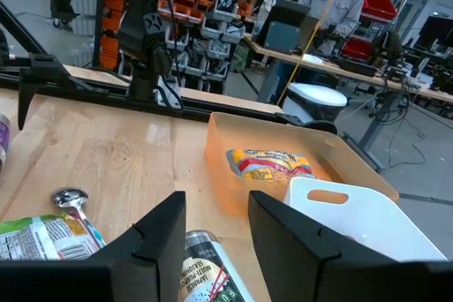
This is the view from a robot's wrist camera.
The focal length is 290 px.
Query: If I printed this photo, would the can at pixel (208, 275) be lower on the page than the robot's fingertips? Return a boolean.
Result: true
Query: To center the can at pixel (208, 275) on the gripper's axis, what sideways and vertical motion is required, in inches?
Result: right by 0.2, then down by 4.6
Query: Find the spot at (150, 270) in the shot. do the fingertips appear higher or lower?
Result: higher
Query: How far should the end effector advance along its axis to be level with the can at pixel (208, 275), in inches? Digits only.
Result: 3.3
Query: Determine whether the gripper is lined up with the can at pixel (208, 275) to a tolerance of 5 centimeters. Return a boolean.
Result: false
